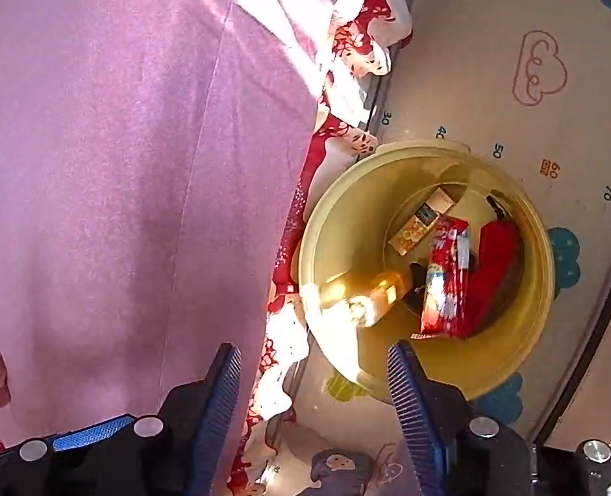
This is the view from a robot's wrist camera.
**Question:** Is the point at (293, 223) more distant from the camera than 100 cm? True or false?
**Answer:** false

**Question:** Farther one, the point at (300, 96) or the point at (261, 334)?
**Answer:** It's the point at (261, 334).

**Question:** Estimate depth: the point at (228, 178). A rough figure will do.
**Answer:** 34 cm.

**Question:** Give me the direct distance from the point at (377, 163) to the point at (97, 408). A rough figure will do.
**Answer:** Straight line: 38 cm.

